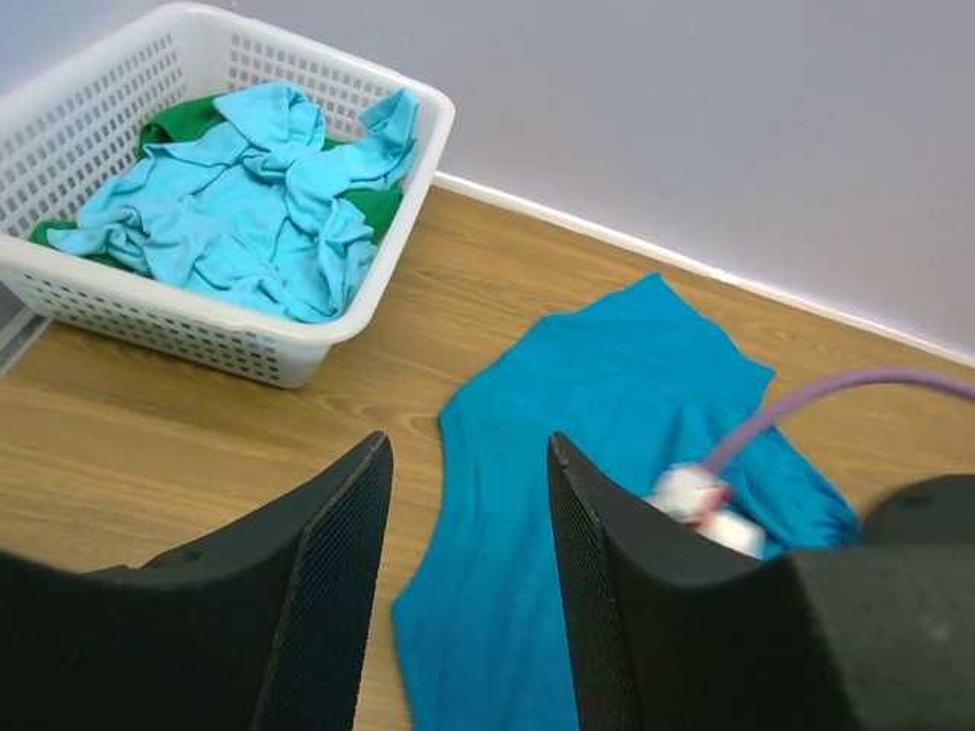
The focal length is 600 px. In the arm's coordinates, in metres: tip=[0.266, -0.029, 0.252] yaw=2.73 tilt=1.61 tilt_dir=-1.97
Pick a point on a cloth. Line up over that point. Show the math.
Cloth: at (637, 376)
Where the gripper would land: (350, 691)
Offset right in the picture ≈ 0.215 m
Offset up in the picture ≈ 0.274 m
Picture right, in the arm's axes = (cos(yaw), sin(yaw)) = (cos(2.73), sin(2.73)) = (-0.916, 0.400)
Picture up, in the arm's axes = (-sin(yaw), cos(yaw)) = (-0.400, -0.916)
Move = offset right × picture right + offset up × picture up = 0.215 × (-0.916, 0.400) + 0.274 × (-0.400, -0.916) = (-0.307, -0.165) m
Target = tip + move = (0.266, -0.029) + (-0.307, -0.165) = (-0.041, -0.194) m
Distance to move = √((-0.307)² + (-0.165)²) = 0.349 m
Lined up already (within 0.02 m)? 0.349 ≥ 0.02, so no
